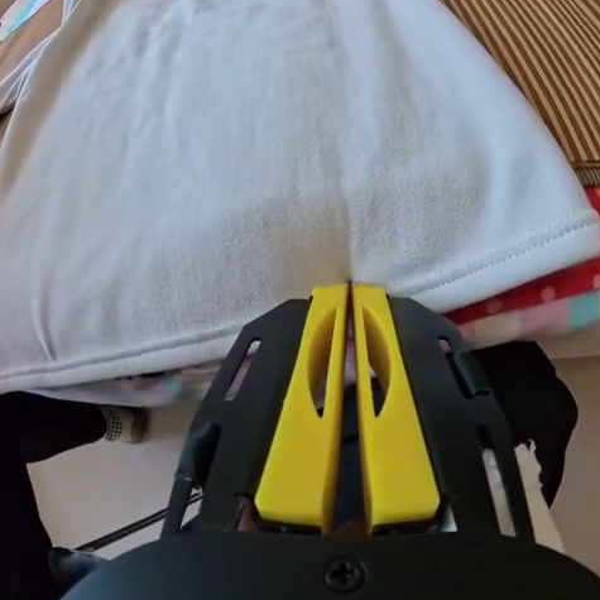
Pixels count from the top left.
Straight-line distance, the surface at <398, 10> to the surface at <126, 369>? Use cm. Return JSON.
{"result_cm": 36.3}
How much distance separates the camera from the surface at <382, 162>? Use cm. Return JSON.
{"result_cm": 20.3}
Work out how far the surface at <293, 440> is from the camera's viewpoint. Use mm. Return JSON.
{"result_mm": 72}
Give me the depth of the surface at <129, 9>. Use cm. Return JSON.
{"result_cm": 37.2}
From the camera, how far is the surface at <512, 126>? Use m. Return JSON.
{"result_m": 0.168}
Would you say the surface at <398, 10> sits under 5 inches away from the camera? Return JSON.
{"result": false}
